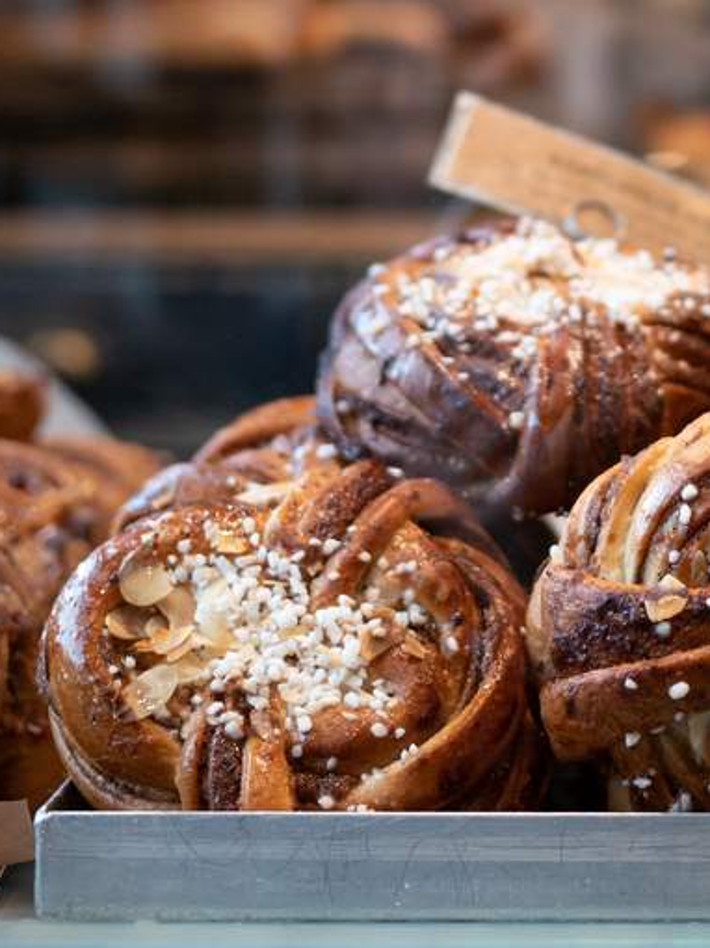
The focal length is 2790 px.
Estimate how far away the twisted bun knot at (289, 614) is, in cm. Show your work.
Edges: (42, 639), (524, 639)
True span ≈ 10.3 cm
Span in the image = 524 − 42 = 482 px
Depth = focal length × true span / span in the image = 2790 × 10.3 / 482 = 59.6 cm
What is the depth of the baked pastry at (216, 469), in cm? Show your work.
Edges: (111, 529), (326, 439)
True span ≈ 5.5 cm
Span in the image = √((326 − 111)² + (529 − 439)²) = 233 px
Depth = focal length × true span / span in the image = 2790 × 5.5 / 233 = 65.9 cm
